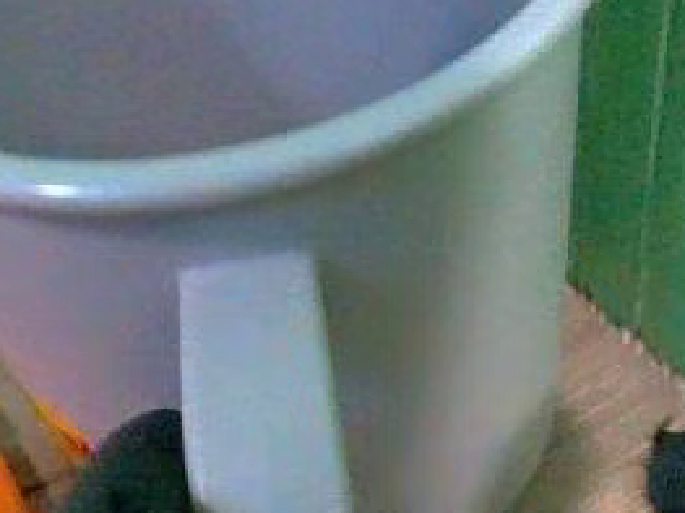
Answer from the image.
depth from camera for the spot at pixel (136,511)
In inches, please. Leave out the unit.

3.0

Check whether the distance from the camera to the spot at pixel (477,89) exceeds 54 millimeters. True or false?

true

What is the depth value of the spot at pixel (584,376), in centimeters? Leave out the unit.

17.0

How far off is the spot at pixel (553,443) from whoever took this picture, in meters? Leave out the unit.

0.160

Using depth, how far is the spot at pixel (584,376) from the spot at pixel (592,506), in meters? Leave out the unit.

0.025

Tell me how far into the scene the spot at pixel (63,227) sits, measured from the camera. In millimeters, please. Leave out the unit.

96

